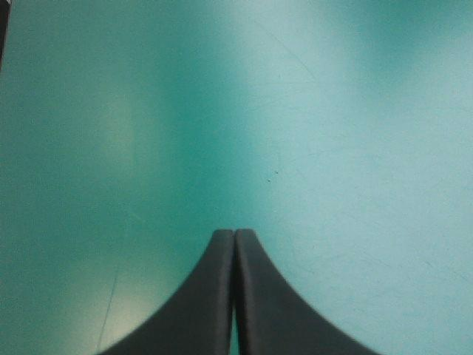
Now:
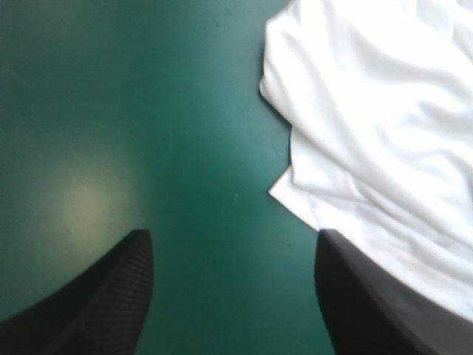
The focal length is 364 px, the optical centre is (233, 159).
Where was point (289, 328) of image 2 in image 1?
out of view
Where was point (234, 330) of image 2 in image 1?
out of view
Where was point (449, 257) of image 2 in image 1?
out of view
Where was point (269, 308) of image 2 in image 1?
out of view
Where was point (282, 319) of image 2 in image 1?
out of view
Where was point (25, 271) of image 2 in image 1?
out of view
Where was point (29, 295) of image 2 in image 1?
out of view
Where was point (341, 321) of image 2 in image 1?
on the gripper
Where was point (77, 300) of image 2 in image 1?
on the gripper
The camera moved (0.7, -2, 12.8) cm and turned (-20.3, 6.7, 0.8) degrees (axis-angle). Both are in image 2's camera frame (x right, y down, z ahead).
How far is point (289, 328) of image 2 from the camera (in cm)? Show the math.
Match in image 1: out of view, so can't triangulate
Depth by eye ≈ 27.7 cm
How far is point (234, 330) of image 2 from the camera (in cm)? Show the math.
Match in image 1: out of view, so can't triangulate
Depth by eye ≈ 27.7 cm
